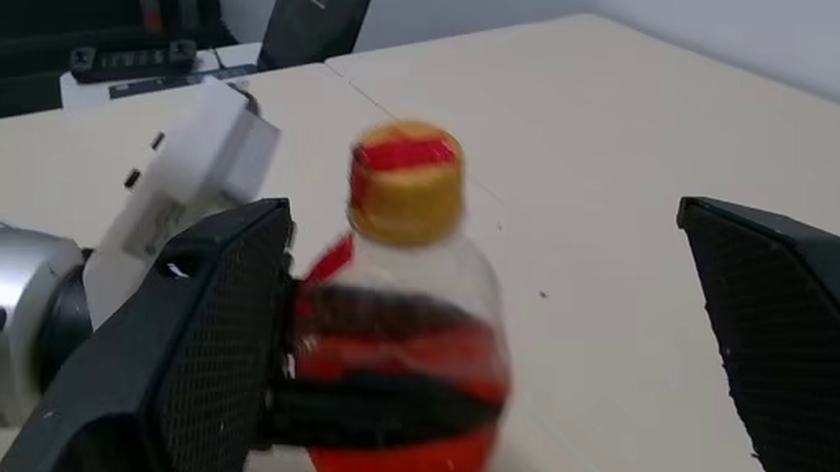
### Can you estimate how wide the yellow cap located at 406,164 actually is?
approximately 2.8 centimetres

